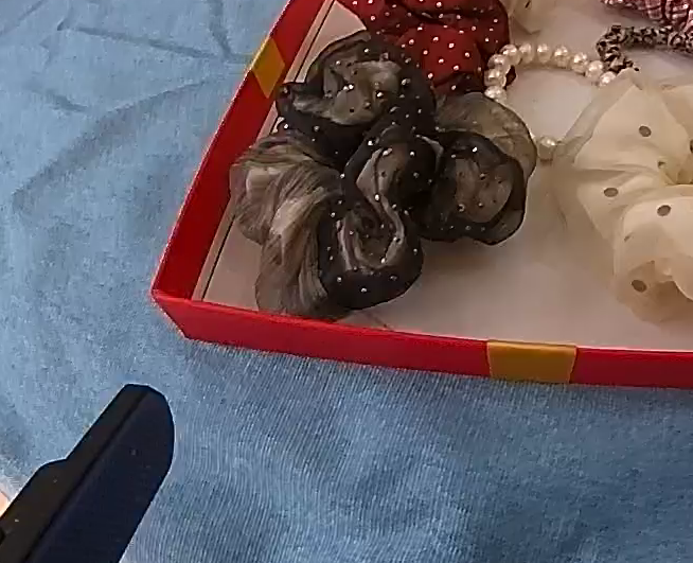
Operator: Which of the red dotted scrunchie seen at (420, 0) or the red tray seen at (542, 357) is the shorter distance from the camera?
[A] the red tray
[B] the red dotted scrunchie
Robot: A
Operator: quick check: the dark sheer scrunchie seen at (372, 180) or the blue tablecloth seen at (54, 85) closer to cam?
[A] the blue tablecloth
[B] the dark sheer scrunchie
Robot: B
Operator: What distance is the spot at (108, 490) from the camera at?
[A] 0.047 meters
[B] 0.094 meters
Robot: B
